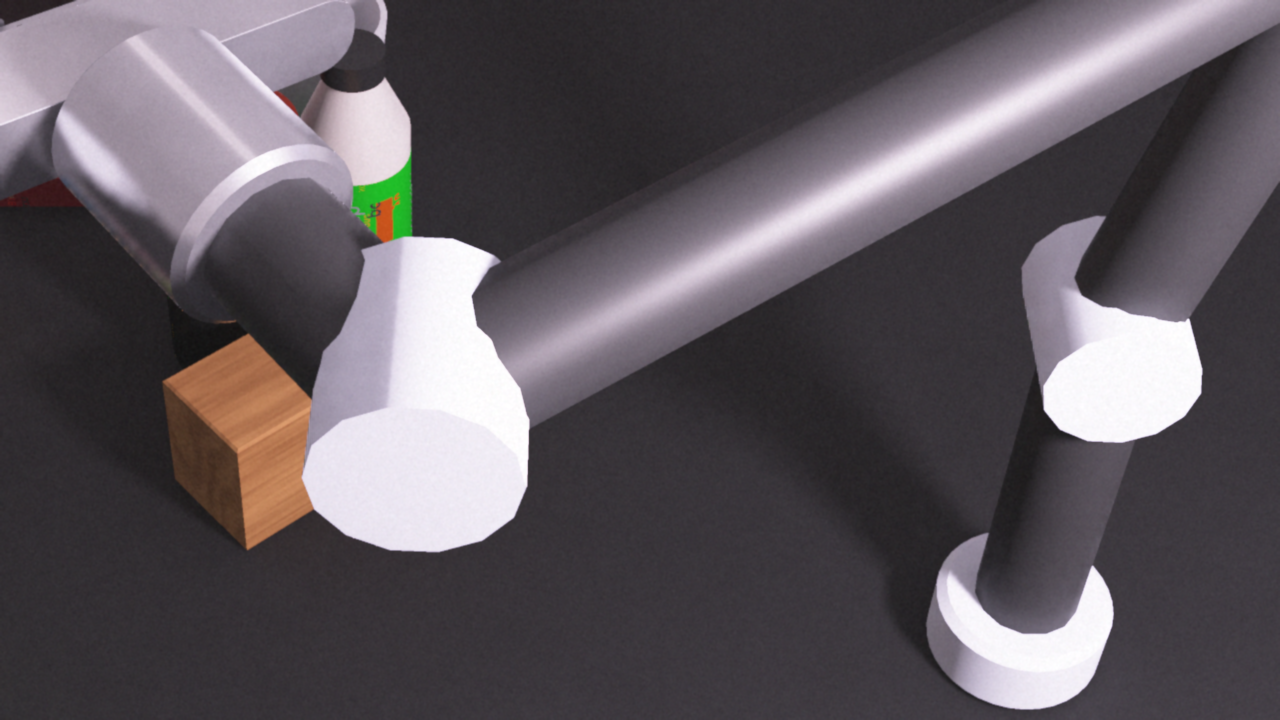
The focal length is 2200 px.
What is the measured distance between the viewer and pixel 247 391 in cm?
94.6

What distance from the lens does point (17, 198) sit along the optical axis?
1.108 metres

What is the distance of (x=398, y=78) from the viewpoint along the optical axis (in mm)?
1203

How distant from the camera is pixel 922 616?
97.0cm

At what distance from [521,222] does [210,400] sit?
0.241 meters

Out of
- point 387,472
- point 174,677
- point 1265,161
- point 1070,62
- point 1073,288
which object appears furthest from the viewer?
point 174,677

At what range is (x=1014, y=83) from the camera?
0.619 m

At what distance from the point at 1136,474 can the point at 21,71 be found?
1.940 feet

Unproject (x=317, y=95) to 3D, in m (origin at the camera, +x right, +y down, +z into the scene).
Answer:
(-0.146, -0.120, 1.000)

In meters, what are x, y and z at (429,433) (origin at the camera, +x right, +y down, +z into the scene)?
(-0.053, 0.019, 0.556)

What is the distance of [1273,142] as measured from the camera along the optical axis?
728 mm

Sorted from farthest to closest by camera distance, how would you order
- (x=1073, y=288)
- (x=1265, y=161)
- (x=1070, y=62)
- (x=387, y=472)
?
(x=1073, y=288), (x=1265, y=161), (x=1070, y=62), (x=387, y=472)

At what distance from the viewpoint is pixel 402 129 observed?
1.012 m

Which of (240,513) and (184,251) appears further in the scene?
(240,513)

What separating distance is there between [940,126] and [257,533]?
45.7 centimetres

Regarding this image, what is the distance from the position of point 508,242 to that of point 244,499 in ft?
0.768

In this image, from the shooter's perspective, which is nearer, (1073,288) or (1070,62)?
(1070,62)

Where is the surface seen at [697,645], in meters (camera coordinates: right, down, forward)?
(0.025, 0.123, 0.951)

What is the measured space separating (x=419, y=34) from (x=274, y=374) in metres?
0.337

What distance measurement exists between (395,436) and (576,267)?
69 mm

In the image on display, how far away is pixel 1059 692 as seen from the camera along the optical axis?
36.62 inches

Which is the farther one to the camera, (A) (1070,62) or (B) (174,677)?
(B) (174,677)

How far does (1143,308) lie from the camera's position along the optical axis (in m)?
0.785
